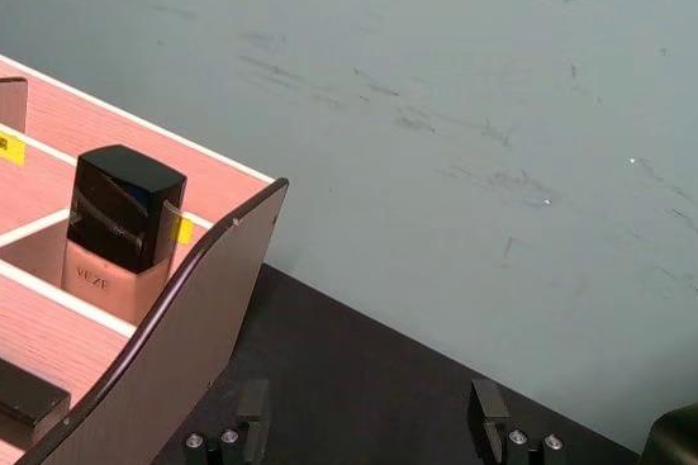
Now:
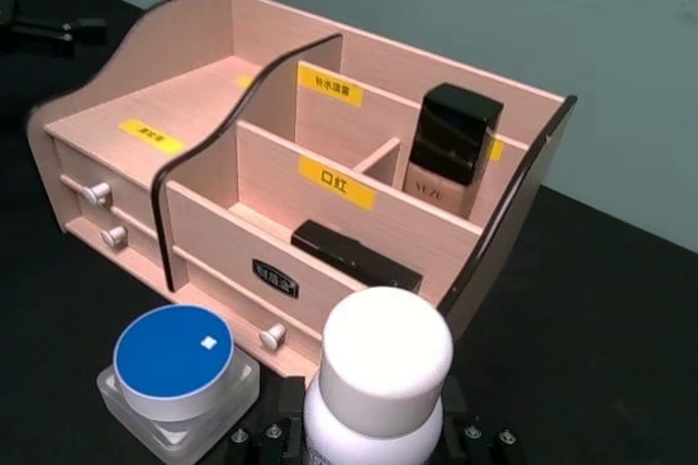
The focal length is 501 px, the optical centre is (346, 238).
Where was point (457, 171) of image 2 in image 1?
[126, 254]
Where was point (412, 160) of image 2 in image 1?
[70, 237]
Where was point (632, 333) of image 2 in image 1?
[358, 440]
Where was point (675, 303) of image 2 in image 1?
[405, 401]
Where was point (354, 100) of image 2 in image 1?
[14, 157]
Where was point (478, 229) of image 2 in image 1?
[129, 330]
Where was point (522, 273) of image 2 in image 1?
[246, 375]
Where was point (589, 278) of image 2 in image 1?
[321, 377]
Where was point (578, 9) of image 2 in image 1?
[315, 99]
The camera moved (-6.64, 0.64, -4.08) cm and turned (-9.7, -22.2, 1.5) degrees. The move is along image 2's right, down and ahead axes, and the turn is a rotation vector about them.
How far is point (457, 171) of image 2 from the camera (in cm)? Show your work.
Same point in image 1: (126, 254)
Lens distortion: small
Without the rotation = (126, 254) rotated by (9.7, 22.2, -1.5) degrees = (332, 173)
Parallax in x = 332 - 457 = -125 px
Pixels from centre = 332 - 346 = -14 px
Depth = (focal length * move right - pixels from centre * move ahead) / parallax = (501 * (-6.64) - (-14) * (-4.08)) / (-125) = (-3326.64 - 57.12) / (-125) = -3383.76 / (-125) = 27.1 cm
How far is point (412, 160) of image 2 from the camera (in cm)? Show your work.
Same point in image 1: (70, 237)
Lens distortion: small
Without the rotation = (70, 237) rotated by (9.7, 22.2, -1.5) degrees = (285, 160)
Parallax in x = 285 - 412 = -127 px
Pixels from centre = 285 - 346 = -61 px
Depth = (focal length * move right - pixels from centre * move ahead) / parallax = (501 * (-6.64) - (-61) * (-4.08)) / (-127) = (-3326.64 - 248.88) / (-127) = -3575.52 / (-127) = 28.2 cm
